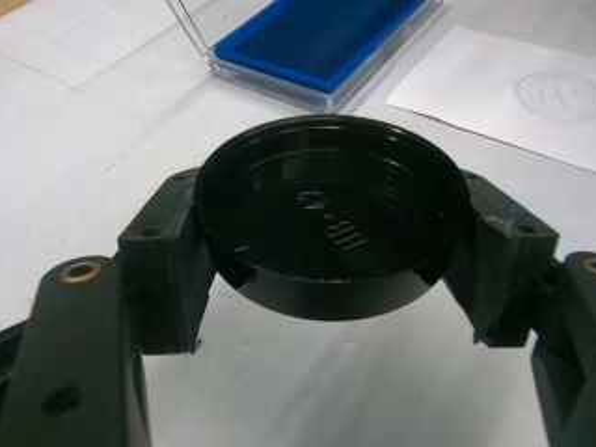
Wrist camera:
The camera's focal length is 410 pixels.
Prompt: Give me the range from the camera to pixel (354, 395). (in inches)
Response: 5.1 inches

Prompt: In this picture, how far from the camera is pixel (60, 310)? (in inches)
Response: 2.2 inches

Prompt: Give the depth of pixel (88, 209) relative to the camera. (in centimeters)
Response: 19.1 centimeters

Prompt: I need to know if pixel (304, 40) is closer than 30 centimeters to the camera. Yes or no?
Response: yes

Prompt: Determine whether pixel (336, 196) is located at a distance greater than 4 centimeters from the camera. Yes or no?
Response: yes

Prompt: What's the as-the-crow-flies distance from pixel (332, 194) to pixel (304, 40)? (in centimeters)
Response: 17.4 centimeters

